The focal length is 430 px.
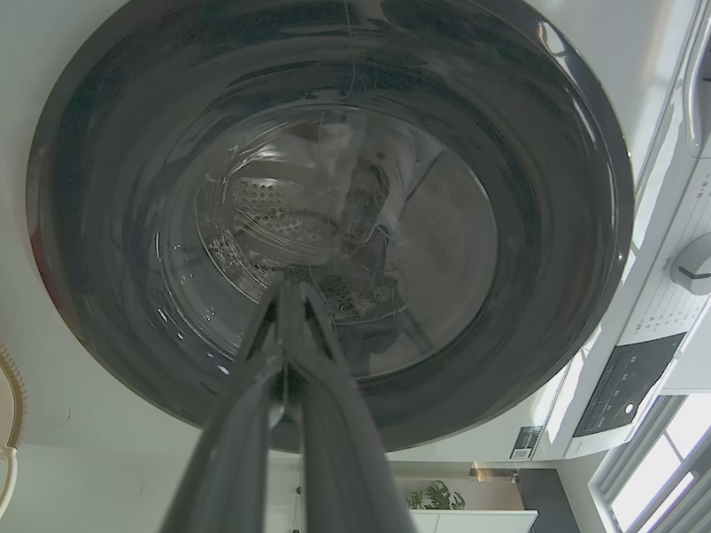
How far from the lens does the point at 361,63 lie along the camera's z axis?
0.977 ft

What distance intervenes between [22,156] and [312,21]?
256mm

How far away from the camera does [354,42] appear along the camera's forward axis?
0.943ft

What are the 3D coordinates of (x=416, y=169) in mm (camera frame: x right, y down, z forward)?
(48, -78, 361)

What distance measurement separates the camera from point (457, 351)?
0.44m

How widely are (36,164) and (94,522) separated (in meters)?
0.92

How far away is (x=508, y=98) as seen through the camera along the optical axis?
0.31m

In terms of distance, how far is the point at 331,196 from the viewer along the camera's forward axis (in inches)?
15.26

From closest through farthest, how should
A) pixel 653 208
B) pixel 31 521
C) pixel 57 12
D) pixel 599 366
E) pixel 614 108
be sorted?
pixel 57 12, pixel 614 108, pixel 653 208, pixel 599 366, pixel 31 521

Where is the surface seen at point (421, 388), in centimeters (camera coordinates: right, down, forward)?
(6.9, 12.9, 46.5)

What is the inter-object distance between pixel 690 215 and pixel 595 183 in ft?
0.48

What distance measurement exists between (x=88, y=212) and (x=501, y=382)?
411 millimetres

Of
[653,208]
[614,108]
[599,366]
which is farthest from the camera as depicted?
[599,366]

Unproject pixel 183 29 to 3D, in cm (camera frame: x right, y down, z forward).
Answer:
(-11.2, -15.7, 27.2)

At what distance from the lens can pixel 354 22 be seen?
0.917 ft

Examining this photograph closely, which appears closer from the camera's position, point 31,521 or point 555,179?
point 555,179

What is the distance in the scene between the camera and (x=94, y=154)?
307mm

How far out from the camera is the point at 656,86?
0.34 meters

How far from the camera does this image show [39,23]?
0.895 feet

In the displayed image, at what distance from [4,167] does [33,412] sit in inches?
13.82

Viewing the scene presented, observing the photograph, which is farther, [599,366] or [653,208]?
[599,366]

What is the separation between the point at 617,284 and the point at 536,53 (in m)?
0.19

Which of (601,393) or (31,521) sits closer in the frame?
(601,393)
